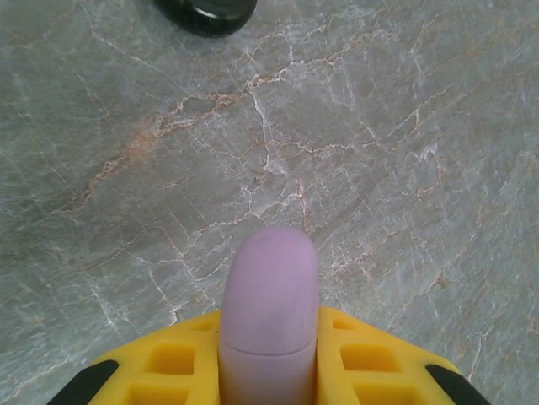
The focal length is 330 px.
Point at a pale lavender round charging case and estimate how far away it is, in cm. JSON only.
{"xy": [270, 299], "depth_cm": 6.3}
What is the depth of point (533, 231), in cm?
35.0
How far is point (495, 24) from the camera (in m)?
0.313
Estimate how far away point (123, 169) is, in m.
0.133
